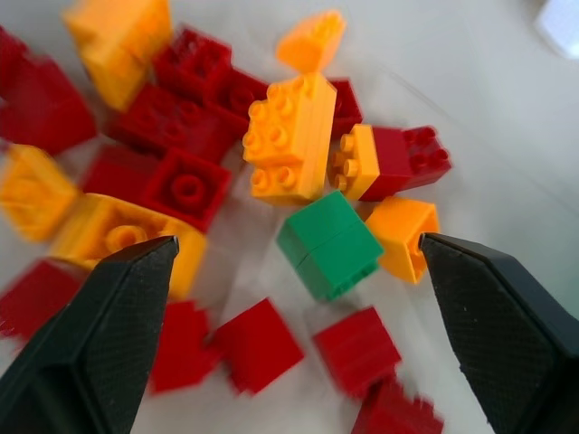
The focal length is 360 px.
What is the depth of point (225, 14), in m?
0.21
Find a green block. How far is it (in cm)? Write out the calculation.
Location: (317, 223)
Edges: (282, 249), (348, 202)
Span in pixels = √((348 - 282)² + (249 - 202)²) = 81 px
Physical span ≈ 3.5 cm
Distance from the camera = focal length × physical span / span in pixels = 360 × 3.5 / 81 = 15.6 cm
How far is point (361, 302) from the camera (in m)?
0.17
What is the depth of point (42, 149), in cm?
14.3
